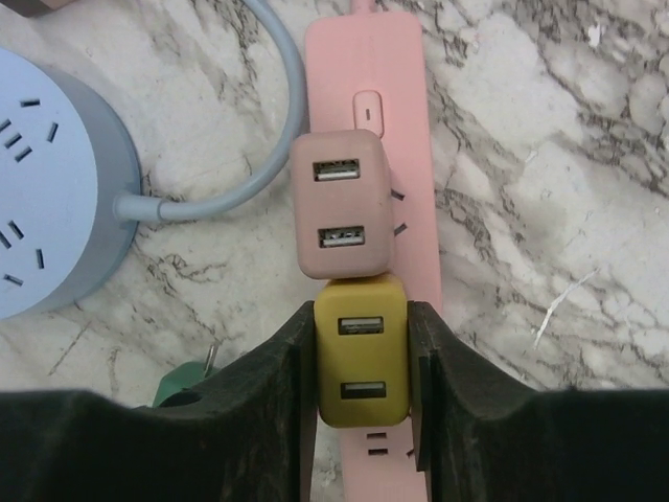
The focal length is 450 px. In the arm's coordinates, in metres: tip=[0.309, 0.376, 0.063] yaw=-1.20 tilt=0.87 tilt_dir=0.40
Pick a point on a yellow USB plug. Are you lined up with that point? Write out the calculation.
Yellow USB plug: pixel (361, 303)
Going straight down, the gripper lands at: (367, 309)
Offset right in the image ~ 0.000 m
Offset up in the image ~ 0.005 m
Image right, in the arm's axes = (cos(yaw), sin(yaw)) = (cos(-1.20), sin(-1.20)) = (0.362, -0.932)
Image up, in the arm's axes = (-sin(yaw), cos(yaw)) = (0.932, 0.362)
Move = offset right * image right + offset up * image up = 0.000 * (0.362, -0.932) + 0.005 * (0.932, 0.362) = (0.005, 0.002) m
Target = tip + move = (0.309, 0.376) + (0.005, 0.002) = (0.314, 0.378) m
Length of the move = sqrt(0.005**2 + 0.002**2) = 0.005 m
Lined up (within 0.02 m)? 0.005 < 0.02, so yes
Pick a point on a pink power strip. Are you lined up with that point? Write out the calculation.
Pink power strip: pixel (364, 58)
Going straight down, the gripper lands at: (367, 309)
Offset right in the image ~ -0.002 m
Offset up in the image ~ 0.090 m
Image right, in the arm's axes = (cos(yaw), sin(yaw)) = (cos(-1.20), sin(-1.20)) = (0.362, -0.932)
Image up, in the arm's axes = (-sin(yaw), cos(yaw)) = (0.932, 0.362)
Move = offset right * image right + offset up * image up = -0.002 * (0.362, -0.932) + 0.090 * (0.932, 0.362) = (0.083, 0.034) m
Target = tip + move = (0.309, 0.376) + (0.083, 0.034) = (0.392, 0.410) m
Length of the move = sqrt(0.083**2 + 0.034**2) = 0.090 m
Lined up (within 0.02 m)? 0.090 >= 0.02, so no
